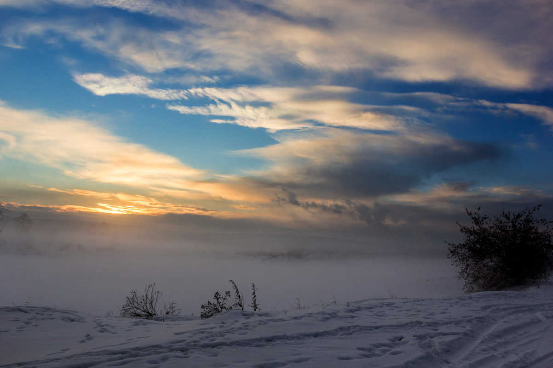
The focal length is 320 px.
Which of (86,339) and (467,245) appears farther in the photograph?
(467,245)

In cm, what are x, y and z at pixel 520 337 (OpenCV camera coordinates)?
(646, 408, 843)

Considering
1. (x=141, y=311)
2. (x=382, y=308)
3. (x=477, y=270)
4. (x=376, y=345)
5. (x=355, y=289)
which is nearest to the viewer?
(x=376, y=345)

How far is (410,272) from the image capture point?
69750 millimetres

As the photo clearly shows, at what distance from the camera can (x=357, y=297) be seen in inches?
1522

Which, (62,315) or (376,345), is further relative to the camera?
(62,315)

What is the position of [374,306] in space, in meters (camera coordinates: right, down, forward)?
(3.67, 4.58, 11.91)

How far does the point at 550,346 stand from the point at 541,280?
59.9 feet

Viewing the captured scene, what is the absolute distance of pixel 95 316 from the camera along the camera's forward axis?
1155 cm

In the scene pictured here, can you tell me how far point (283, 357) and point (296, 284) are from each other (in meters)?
71.7

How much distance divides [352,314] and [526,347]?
174 inches

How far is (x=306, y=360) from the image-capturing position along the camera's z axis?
617 centimetres

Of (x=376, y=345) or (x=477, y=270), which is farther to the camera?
(x=477, y=270)

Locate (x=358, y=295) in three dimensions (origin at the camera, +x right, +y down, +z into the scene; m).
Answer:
(11.42, 15.49, 44.28)

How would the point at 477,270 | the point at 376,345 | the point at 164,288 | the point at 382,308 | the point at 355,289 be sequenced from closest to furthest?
the point at 376,345 → the point at 382,308 → the point at 477,270 → the point at 355,289 → the point at 164,288

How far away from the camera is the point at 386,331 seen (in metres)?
8.45

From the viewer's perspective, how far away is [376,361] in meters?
6.23

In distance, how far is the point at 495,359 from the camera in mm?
6738

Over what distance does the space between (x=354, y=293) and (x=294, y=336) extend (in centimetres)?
4362

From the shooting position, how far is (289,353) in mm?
6602

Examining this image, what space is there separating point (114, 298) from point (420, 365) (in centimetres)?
6395

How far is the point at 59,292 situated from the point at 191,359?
72.7 metres

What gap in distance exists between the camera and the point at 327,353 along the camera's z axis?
21.5 feet
